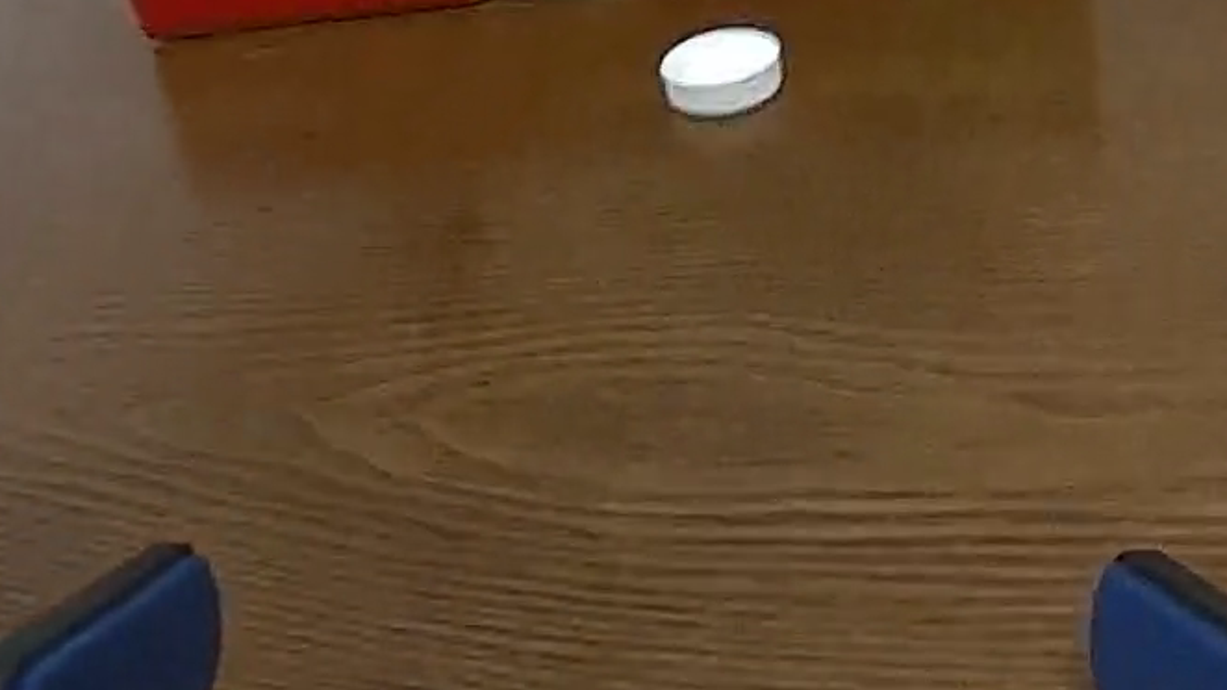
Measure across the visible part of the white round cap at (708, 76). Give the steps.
Actual size ~ 3.1 cm
Edges: (662, 87), (783, 59)
Apparent size = sqrt((783 - 662)**2 + (87 - 59)**2) = 124 px
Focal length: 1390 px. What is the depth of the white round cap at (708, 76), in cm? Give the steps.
Distance = focal length * actual size / apparent size = 1390 * 3.1 / 124 = 34.8 cm
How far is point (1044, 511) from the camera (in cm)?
21.1
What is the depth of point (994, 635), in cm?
19.2
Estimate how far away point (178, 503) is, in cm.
25.2
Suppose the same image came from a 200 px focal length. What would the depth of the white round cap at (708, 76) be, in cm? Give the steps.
Distance = focal length * actual size / apparent size = 200 * 3.1 / 124 = 5.0 cm
